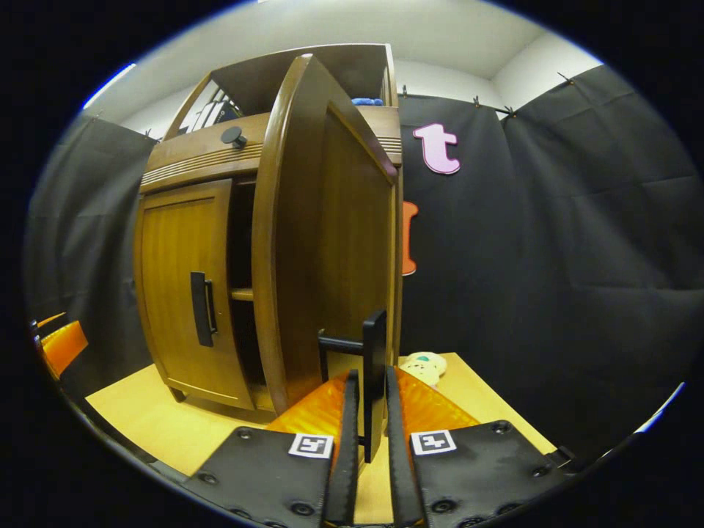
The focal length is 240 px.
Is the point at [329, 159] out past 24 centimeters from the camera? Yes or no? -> No
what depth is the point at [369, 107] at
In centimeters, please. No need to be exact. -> 35 centimeters
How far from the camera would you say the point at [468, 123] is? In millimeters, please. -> 878 millimeters
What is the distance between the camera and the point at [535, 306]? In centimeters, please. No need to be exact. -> 72 centimeters
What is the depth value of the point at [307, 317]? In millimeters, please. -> 138 millimeters
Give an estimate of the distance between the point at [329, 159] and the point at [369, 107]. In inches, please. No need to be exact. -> 12 inches
